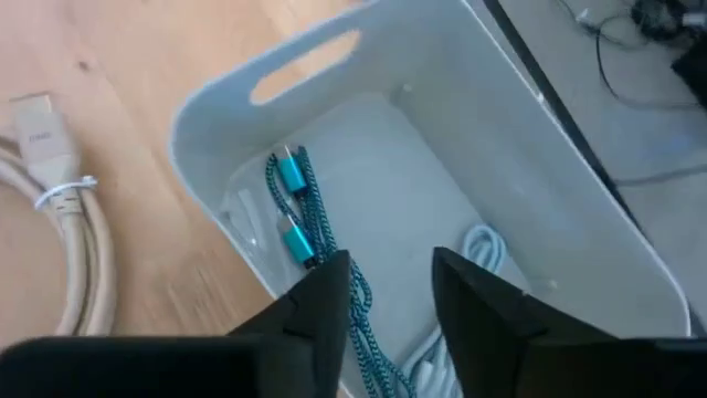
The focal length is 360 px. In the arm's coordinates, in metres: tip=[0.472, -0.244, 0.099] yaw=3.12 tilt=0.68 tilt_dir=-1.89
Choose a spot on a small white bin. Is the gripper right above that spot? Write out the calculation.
Small white bin: at (485, 144)
Spot straight below the gripper: (336, 280)
Gap right in the picture ≈ 0.073 m
Gap up in the picture ≈ 0.071 m
Picture right, in the arm's axes = (cos(yaw), sin(yaw)) = (cos(3.12), sin(3.12)) = (-1.000, 0.022)
Picture up, in the arm's axes = (-sin(yaw), cos(yaw)) = (-0.022, -1.000)
Move = gap right × picture right + gap up × picture up = 0.073 × (-1.000, 0.022) + 0.071 × (-0.022, -1.000) = (-0.075, -0.069) m
New position = tip + move = (0.472, -0.244) + (-0.075, -0.069) = (0.397, -0.313) m
Distance to move = √((-0.075)² + (-0.069)²) = 0.102 m
Lined up (within 0.02 m)? 0.102 ≥ 0.02, so no
